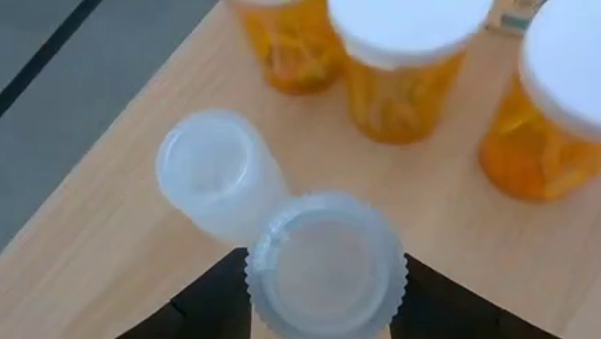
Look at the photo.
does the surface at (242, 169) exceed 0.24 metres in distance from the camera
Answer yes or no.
No.
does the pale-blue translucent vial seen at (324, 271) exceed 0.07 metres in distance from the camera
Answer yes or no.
Yes.
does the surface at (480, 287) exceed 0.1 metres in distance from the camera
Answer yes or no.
Yes.
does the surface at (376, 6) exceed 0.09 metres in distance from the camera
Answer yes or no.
Yes.
